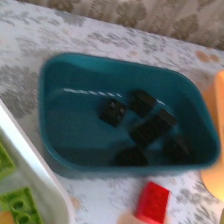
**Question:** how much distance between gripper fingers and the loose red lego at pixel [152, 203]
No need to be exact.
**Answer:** 21 cm

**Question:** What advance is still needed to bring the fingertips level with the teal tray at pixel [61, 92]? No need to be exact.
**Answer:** 26 cm

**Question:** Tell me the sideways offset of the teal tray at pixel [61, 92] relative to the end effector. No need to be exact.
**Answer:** 8 cm left

